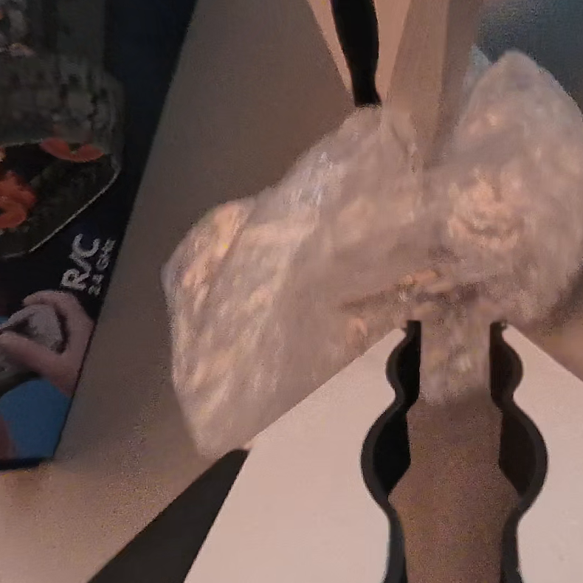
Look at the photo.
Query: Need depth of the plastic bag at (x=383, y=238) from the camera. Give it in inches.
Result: approx. 5.6 in
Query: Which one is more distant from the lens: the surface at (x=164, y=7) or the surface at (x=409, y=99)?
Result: the surface at (x=164, y=7)
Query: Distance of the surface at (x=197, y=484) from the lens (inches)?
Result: approx. 3.6 in
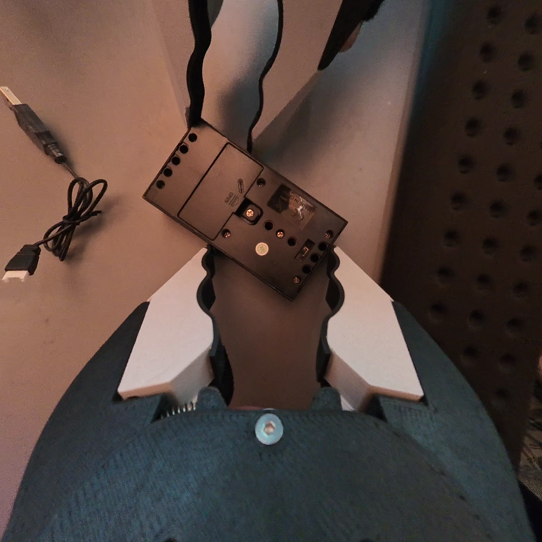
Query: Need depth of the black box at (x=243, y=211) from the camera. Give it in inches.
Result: approx. 5.4 in
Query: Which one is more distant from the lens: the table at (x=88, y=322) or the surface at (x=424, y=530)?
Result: the table at (x=88, y=322)
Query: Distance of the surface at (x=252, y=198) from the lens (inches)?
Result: approx. 5.3 in
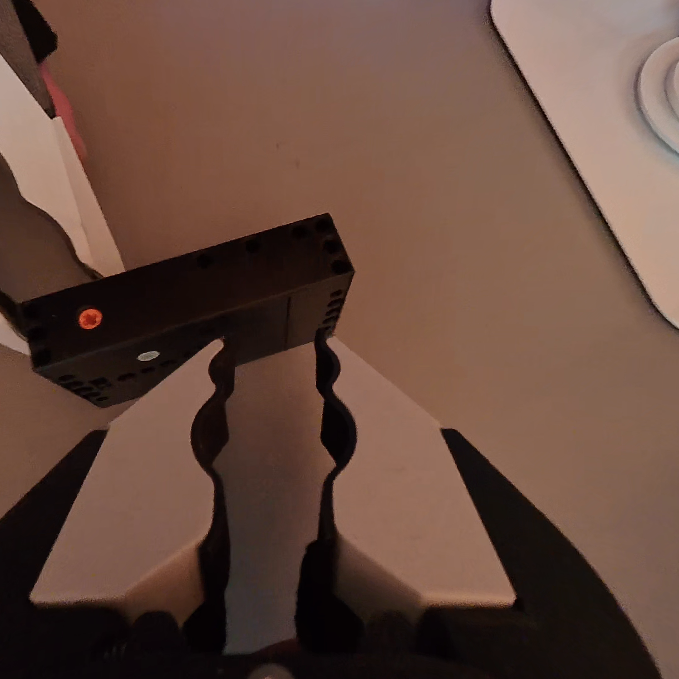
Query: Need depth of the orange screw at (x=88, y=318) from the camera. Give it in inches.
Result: approx. 5.2 in
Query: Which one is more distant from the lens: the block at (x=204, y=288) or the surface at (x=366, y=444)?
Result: the block at (x=204, y=288)
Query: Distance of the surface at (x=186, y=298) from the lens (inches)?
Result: approx. 5.5 in
